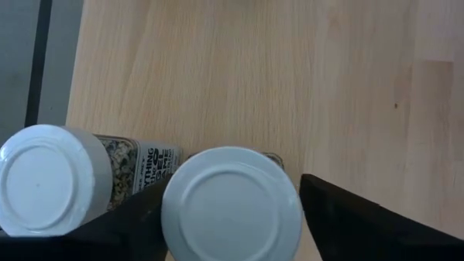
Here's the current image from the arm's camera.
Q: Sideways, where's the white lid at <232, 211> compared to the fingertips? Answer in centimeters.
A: 0.6 cm left
